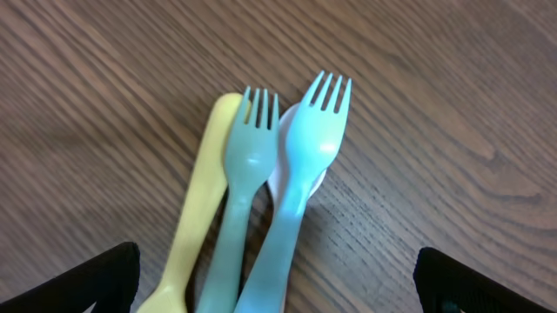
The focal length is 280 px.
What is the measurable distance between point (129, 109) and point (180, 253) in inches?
3.16

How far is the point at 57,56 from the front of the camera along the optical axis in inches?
5.89

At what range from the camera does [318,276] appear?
0.495 feet

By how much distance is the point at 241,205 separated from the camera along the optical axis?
0.467 ft

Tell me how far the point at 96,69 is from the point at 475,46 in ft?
0.755

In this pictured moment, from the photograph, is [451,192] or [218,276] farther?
[451,192]

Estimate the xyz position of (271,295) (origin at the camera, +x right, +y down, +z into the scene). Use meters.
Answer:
(-0.004, 0.062, 0.128)

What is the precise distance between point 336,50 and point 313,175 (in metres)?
0.082

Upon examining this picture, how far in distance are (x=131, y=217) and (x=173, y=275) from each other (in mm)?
37

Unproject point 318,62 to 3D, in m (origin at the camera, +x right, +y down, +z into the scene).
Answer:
(0.023, -0.057, 0.167)

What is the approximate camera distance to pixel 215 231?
5.77 inches

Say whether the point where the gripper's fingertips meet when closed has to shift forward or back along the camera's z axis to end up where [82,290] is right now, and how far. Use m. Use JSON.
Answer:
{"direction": "back", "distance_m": 0.027}

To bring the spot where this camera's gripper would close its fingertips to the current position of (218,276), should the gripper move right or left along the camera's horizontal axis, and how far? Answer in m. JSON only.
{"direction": "left", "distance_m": 0.029}

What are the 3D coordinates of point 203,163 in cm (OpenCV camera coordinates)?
(-3.9, 0.3, 14.3)

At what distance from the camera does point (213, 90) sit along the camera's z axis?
0.157 m

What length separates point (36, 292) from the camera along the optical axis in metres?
0.061

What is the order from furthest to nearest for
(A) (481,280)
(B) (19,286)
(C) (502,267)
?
(C) (502,267)
(B) (19,286)
(A) (481,280)

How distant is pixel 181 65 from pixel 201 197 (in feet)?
0.246

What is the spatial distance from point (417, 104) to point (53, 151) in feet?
0.669

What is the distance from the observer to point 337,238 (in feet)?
0.508

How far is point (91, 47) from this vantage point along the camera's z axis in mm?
152

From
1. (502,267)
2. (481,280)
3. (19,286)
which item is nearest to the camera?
(481,280)

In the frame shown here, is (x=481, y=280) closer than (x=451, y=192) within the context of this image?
Yes

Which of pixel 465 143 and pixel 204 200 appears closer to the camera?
pixel 204 200

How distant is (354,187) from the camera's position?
160 mm

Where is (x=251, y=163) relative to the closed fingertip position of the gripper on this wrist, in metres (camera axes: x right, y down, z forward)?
(-0.013, -0.031, 0.044)

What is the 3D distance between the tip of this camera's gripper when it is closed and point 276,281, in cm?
4.1
